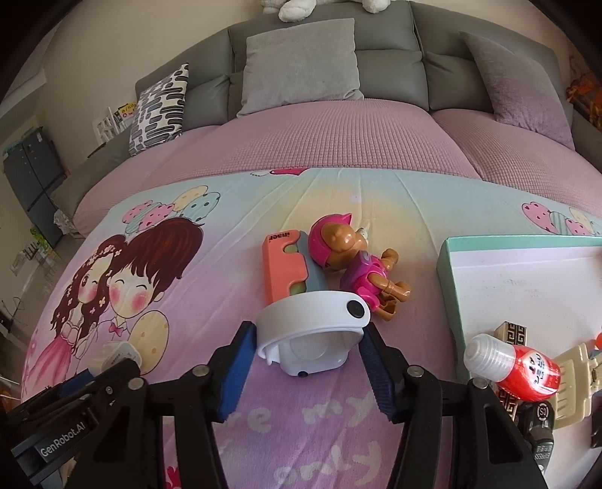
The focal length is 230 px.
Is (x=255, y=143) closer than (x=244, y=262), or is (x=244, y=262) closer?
(x=244, y=262)

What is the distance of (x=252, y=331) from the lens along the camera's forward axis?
0.356 ft

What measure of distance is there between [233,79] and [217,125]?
0.741 feet

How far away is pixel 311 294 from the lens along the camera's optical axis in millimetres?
108

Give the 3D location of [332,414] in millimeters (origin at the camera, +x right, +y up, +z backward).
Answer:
(15, -84, -110)

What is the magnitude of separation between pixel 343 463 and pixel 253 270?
15.3 cm

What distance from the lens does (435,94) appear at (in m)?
0.536

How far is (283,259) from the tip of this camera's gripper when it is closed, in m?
0.056

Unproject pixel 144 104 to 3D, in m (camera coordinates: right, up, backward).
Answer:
(-0.737, 0.739, -0.671)

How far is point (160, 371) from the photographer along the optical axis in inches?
5.53

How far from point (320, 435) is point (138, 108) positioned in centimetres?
130.6

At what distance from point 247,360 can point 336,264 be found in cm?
8.1

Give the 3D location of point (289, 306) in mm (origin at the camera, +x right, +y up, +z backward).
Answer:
(-7, -19, -106)

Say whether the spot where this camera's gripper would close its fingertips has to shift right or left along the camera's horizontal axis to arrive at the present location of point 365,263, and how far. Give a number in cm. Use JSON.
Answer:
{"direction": "right", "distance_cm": 3.2}

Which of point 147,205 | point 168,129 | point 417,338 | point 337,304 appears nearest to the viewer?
point 337,304

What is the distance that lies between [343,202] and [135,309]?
0.770 ft

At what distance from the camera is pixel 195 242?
22.1 cm

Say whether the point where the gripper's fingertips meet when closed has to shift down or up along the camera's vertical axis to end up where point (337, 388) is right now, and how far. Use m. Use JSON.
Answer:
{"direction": "down", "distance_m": 0.034}

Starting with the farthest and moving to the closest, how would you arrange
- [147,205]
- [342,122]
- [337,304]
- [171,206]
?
1. [342,122]
2. [147,205]
3. [171,206]
4. [337,304]

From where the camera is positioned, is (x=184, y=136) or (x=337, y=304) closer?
(x=337, y=304)

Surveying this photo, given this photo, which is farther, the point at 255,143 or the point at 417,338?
the point at 255,143

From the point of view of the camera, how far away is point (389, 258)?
0.150 metres

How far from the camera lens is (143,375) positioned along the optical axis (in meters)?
0.140

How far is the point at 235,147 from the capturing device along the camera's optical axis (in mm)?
416

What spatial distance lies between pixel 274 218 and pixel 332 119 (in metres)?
0.334

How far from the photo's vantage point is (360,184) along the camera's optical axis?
0.236 metres

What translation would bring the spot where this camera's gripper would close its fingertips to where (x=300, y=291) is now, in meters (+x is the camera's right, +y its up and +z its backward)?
(-0.004, 0.020, -0.017)
